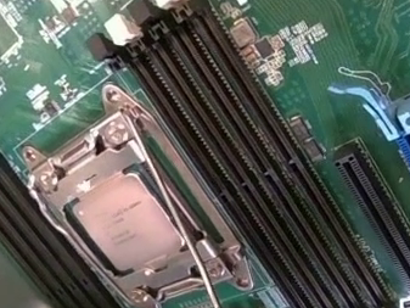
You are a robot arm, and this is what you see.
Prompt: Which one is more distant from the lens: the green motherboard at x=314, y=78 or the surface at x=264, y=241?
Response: Of the green motherboard at x=314, y=78 and the surface at x=264, y=241, the one with the larger depth is the surface at x=264, y=241.

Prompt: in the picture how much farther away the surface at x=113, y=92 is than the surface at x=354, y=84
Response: Subtracting the depth of the surface at x=354, y=84 from that of the surface at x=113, y=92 gives 3.3 cm.

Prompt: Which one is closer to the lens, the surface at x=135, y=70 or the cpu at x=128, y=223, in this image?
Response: Between the surface at x=135, y=70 and the cpu at x=128, y=223, the one more in the foreground is the surface at x=135, y=70.

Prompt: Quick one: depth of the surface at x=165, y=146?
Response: The surface at x=165, y=146 has a depth from the camera of 18.9 cm.

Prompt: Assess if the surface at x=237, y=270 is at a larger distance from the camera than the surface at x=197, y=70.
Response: yes

